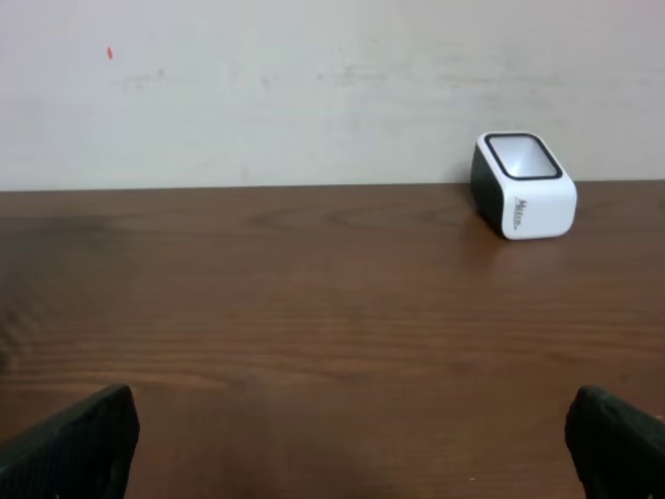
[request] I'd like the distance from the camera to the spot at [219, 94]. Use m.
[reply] 0.540 m or so.
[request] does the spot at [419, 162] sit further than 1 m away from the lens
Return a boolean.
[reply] False
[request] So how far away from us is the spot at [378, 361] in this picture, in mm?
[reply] 335 mm.
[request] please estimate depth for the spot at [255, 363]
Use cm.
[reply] About 33.2 cm from the camera.
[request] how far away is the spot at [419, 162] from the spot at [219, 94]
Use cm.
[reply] Estimated: 26.8 cm.
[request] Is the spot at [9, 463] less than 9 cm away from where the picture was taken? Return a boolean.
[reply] True
